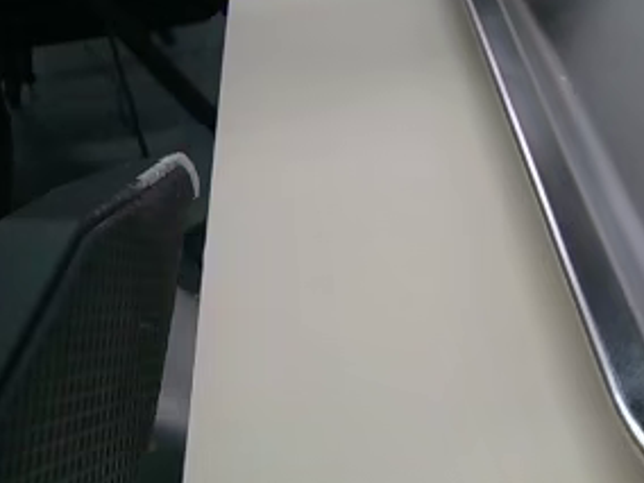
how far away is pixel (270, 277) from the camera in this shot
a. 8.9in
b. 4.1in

a

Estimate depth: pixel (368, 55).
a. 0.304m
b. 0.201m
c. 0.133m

a

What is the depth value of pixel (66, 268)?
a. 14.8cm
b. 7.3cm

b

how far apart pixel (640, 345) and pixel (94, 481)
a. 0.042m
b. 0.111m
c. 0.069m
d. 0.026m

b

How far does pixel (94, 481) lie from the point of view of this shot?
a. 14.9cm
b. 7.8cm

b

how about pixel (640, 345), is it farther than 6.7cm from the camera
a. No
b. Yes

b

